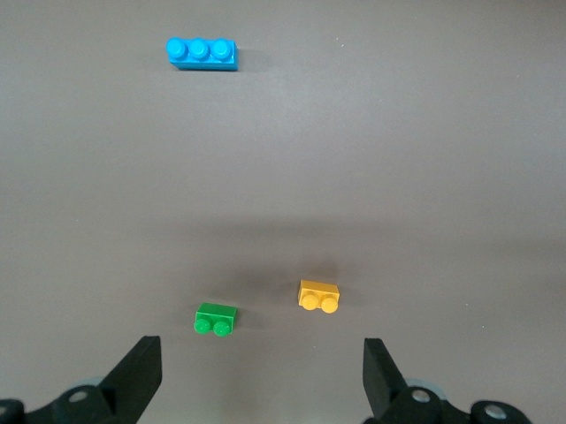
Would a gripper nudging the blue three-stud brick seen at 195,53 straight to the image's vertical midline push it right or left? right
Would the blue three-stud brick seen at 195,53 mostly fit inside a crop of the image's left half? yes
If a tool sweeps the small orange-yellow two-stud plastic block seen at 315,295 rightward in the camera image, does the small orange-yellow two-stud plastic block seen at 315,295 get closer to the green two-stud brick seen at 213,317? no
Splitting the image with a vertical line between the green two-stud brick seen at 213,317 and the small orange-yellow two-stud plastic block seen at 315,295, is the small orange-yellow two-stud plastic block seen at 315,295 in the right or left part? right
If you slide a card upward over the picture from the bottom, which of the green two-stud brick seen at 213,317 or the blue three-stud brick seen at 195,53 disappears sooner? the green two-stud brick
